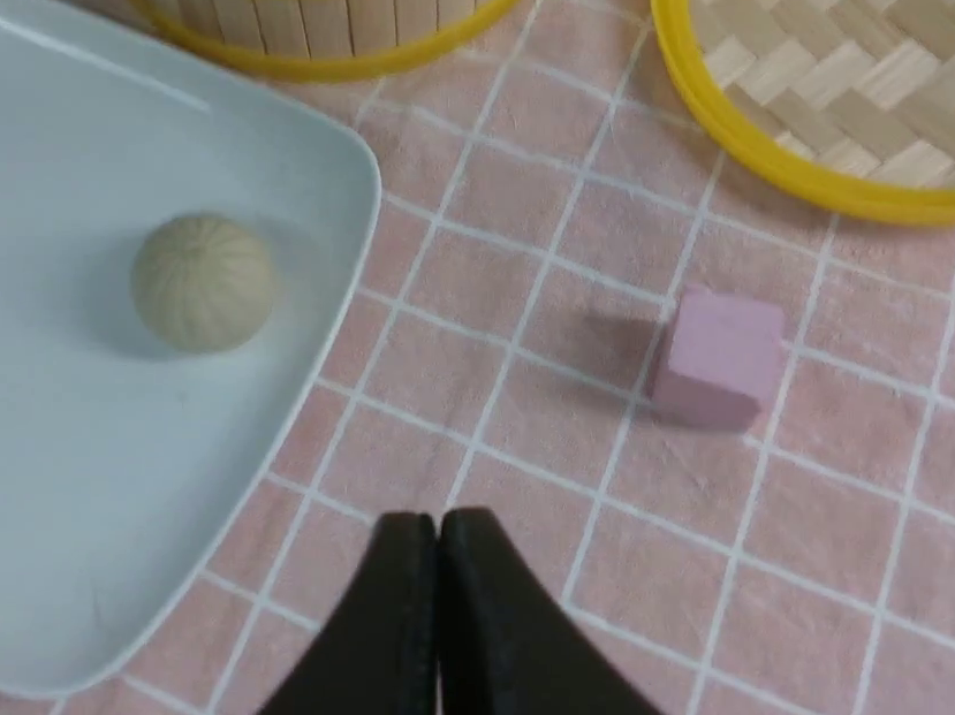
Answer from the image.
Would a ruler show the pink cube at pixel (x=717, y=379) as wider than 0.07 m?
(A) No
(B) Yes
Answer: (A) No
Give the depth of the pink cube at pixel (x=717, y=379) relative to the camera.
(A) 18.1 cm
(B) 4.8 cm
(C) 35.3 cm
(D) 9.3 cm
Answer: (C) 35.3 cm
